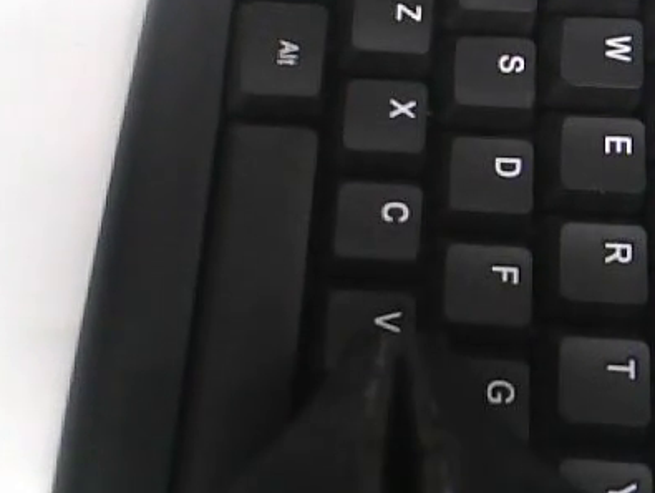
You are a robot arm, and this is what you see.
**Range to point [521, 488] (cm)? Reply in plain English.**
The distance from the camera to point [521, 488] is 7.4 centimeters.

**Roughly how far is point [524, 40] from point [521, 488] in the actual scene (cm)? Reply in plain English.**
Point [521, 488] lies at a distance from point [524, 40] of about 9.3 centimeters.

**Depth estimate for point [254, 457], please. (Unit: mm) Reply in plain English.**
The distance from the camera to point [254, 457] is 133 millimeters.

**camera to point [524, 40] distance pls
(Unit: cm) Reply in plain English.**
The z-distance from the camera to point [524, 40] is 14.4 centimeters.

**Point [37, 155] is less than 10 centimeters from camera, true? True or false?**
false

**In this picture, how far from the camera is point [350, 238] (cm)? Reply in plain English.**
Measured from the camera, point [350, 238] is 13.9 centimeters away.

